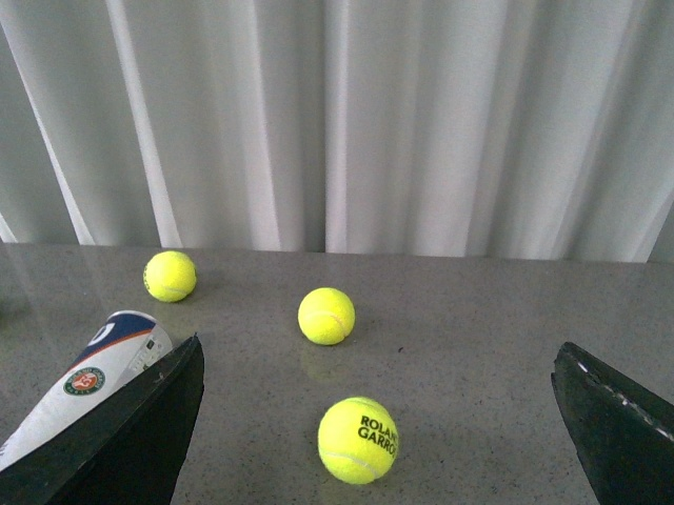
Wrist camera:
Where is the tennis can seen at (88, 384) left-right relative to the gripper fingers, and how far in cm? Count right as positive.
-22.4
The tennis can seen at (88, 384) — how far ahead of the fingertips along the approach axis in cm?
18.0
